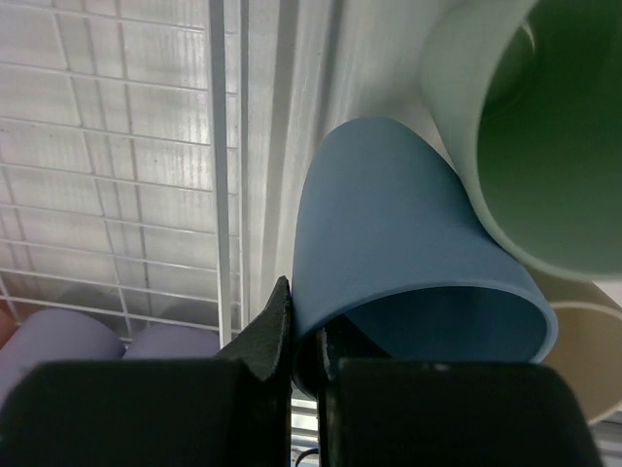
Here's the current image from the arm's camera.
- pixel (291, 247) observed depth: 25.3 centimeters.
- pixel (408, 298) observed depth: 15.8 centimeters.
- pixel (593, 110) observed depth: 14.9 centimeters.
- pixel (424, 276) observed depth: 9.2 centimeters.
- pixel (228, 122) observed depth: 21.6 centimeters.
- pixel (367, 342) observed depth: 8.7 centimeters.
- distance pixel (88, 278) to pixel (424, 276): 26.6 centimeters.
